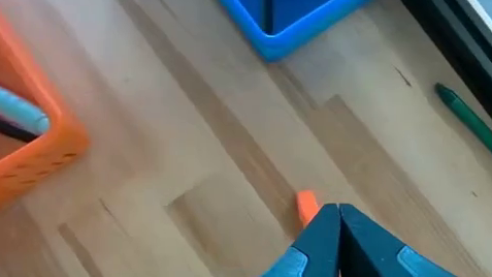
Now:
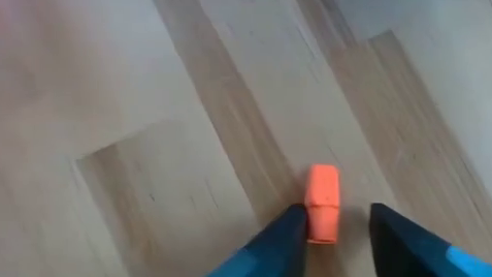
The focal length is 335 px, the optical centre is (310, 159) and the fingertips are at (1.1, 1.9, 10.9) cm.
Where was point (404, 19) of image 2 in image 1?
[344, 86]
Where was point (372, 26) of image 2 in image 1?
[325, 94]
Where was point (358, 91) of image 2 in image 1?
[325, 135]
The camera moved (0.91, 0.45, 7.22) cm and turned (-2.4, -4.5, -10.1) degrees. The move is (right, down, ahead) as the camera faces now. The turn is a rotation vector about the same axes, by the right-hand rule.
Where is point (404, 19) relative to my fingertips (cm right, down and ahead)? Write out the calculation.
In image 1: (344, 86)
Lens distortion: small
With the camera's turn undone = (344, 86) rotated by (2.4, 4.5, 10.1) degrees = (385, 80)
Shift in y = 80 − 19 = 61 px
Pixels from centre = 80 − 159 = -79 px
Depth = (focal length × move down − pixels from centre × move ahead) ÷ shift = (335 × 0.45 − (-79) × 7.22) ÷ 61 = (150.75 − (-570.38)) ÷ 61 = 721.13 ÷ 61 = 11.8 cm
Right of the camera = (x − centre x) × depth ÷ focal length = (404 − 310) × 11.8 ÷ 335 = 3.3 cm
Down from the camera = (y − centre y) × depth ÷ focal length = (19 − 159) × 11.8 ÷ 335 = -4.9 cm
Offset = (right, down, depth) − fingertips = (3.3, -4.9, 11.8) − (1.1, 1.9, 10.9) = (2.2, -6.8, 0.9) cm
Between the fingers? no
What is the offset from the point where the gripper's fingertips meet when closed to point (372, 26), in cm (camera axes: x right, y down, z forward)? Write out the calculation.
In image 1: (325, 94)
Lens distortion: small
With the camera's turn undone = (325, 94) rotated by (2.4, 4.5, 10.1) degrees = (364, 85)
Shift in y = 85 − 26 = 59 px
Pixels from centre = 85 − 159 = -74 px
Depth = (focal length × move down − pixels from centre × move ahead) ÷ shift = (335 × 0.45 − (-74) × 7.22) ÷ 59 = (150.75 − (-534.28)) ÷ 59 = 685.03 ÷ 59 = 11.6 cm
Right of the camera = (x − centre x) × depth ÷ focal length = (372 − 310) × 11.6 ÷ 335 = 2.1 cm
Down from the camera = (y − centre y) × depth ÷ focal length = (26 − 159) × 11.6 ÷ 335 = -4.6 cm
Offset = (right, down, depth) − fingertips = (2.1, -4.6, 11.6) − (1.1, 1.9, 10.9) = (1.0, -6.5, 0.7) cm
Between the fingers? no
